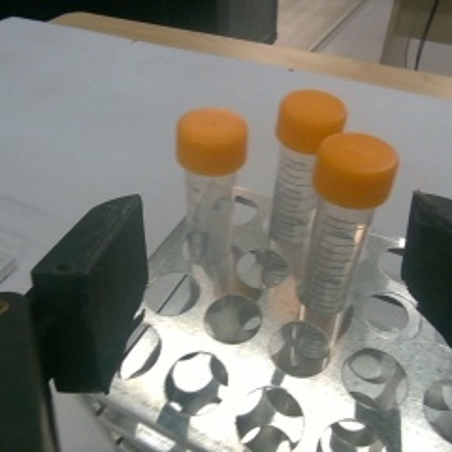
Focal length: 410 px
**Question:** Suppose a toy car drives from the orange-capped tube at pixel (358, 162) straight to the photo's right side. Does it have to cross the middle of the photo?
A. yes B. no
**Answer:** B.

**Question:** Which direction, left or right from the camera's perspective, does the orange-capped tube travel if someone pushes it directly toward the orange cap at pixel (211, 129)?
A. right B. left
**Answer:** B.

